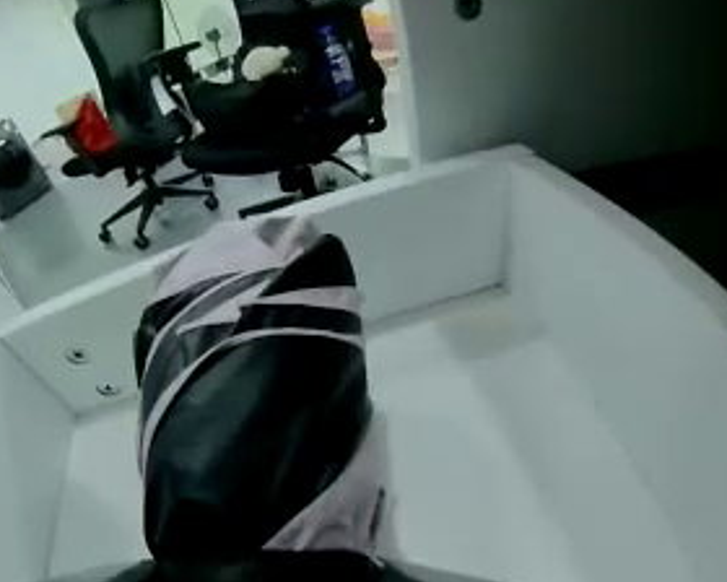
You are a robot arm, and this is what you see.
Input: Do you think the spot at pixel column 408, row 177 or the spot at pixel column 242, row 188 is closer to the camera?
Output: the spot at pixel column 408, row 177
Input: Guess how far the open white locker seen at column 549, row 391 is from the lens. No need to be exact.
Output: about 18 centimeters
Input: closer to camera: the spot at pixel column 201, row 89 or the spot at pixel column 94, row 385?
Output: the spot at pixel column 94, row 385
Input: Which object lies further away from the lens, the spot at pixel column 253, row 188 or the spot at pixel column 240, row 326?
Output: the spot at pixel column 253, row 188
